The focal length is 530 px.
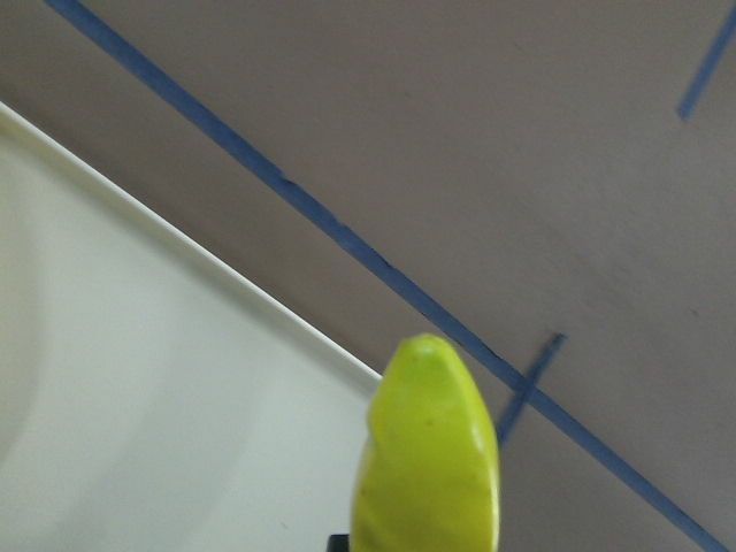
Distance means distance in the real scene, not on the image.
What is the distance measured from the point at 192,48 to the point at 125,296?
11.7 cm

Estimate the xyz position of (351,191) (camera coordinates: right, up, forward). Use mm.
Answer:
(-9, 45, 272)

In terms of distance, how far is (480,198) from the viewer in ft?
0.98

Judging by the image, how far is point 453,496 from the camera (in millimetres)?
110

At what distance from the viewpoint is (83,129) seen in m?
0.23

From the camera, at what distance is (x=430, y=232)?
288mm

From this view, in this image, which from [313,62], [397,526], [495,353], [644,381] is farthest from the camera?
[644,381]

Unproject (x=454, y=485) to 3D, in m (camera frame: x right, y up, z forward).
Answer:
(0.018, -0.042, 0.110)

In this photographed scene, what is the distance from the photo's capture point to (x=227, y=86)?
0.25 metres

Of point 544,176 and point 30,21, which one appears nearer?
point 30,21

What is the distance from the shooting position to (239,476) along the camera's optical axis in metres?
0.25

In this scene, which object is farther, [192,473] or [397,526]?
[192,473]

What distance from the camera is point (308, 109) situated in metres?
0.27

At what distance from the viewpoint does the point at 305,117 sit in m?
0.27

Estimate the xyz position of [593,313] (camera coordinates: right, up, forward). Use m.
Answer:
(0.137, -0.021, 0.326)

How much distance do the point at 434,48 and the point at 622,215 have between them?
0.16m

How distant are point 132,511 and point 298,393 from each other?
8.6 cm

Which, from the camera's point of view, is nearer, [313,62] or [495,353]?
[313,62]

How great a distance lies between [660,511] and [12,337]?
1.232ft

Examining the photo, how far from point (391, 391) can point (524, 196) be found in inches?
8.84

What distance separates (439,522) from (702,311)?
328mm

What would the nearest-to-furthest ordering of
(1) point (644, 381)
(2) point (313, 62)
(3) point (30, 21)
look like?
1. (3) point (30, 21)
2. (2) point (313, 62)
3. (1) point (644, 381)

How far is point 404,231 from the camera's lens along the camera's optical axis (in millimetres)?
282
